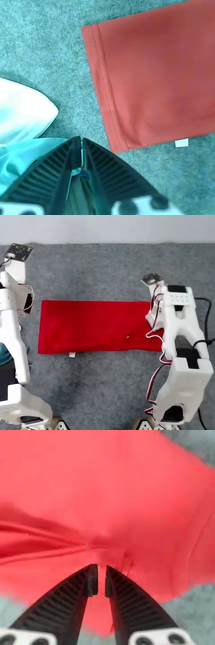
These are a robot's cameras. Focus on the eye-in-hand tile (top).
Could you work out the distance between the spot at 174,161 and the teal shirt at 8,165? 184 millimetres.
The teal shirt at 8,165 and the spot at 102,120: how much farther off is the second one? 53 millimetres.
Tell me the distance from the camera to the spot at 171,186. 255 millimetres.
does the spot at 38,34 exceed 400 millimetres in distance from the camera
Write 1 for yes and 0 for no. 0
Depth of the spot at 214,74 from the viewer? 228 millimetres.
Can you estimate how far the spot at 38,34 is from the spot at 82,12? 56 millimetres.
